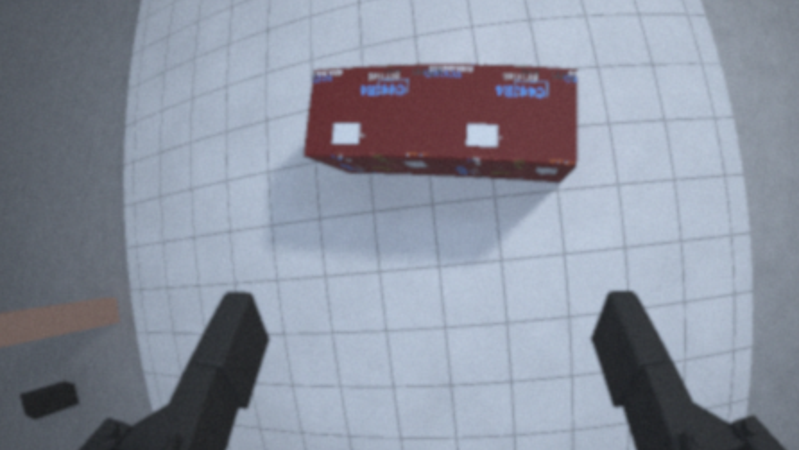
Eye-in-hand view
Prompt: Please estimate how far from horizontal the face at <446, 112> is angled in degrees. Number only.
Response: 0

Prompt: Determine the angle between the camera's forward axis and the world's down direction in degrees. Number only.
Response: 15

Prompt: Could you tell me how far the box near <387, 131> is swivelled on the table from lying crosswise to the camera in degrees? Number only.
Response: 4

